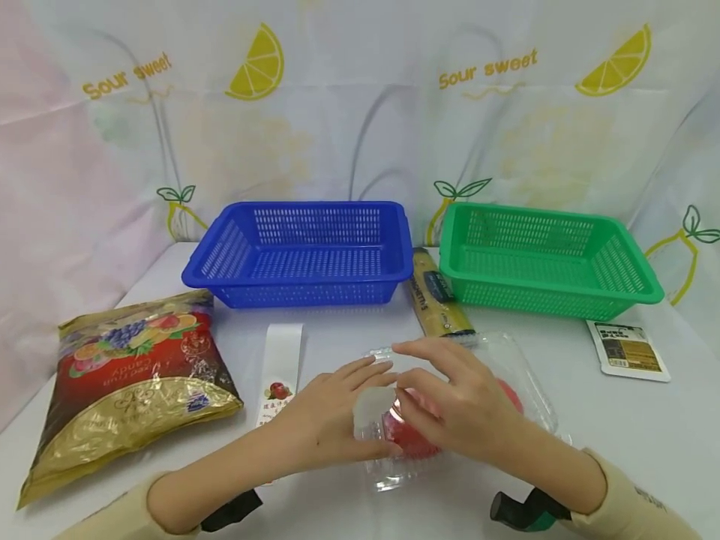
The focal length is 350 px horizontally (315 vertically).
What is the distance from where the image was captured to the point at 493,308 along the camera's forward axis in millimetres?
590

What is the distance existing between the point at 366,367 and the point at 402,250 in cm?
25.6

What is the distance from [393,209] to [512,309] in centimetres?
30.7

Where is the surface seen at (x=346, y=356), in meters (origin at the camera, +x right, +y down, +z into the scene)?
(-0.019, 0.143, 0.539)

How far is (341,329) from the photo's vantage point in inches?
22.90

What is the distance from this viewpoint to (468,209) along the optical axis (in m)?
0.676

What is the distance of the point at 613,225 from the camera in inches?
23.99

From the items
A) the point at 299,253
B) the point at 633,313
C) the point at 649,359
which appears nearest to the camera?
the point at 649,359

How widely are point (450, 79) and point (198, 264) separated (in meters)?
0.509

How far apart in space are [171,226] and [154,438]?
1.666 feet

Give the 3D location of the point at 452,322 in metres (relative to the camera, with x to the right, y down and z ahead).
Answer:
(0.144, 0.091, 0.534)

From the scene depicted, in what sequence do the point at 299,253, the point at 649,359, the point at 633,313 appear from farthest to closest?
the point at 299,253 → the point at 633,313 → the point at 649,359

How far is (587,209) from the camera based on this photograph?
64.1 centimetres

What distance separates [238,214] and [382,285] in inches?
12.68

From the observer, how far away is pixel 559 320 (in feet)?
1.807

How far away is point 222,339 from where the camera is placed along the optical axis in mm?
585

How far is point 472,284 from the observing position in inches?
21.56

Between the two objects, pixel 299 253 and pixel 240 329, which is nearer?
pixel 240 329

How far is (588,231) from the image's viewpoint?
2.081 feet

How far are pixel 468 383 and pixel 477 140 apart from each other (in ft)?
1.684

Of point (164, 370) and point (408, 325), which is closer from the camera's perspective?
point (164, 370)

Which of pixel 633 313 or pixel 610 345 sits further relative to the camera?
pixel 633 313

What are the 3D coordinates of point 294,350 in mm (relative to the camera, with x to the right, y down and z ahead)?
(-88, 123, 505)
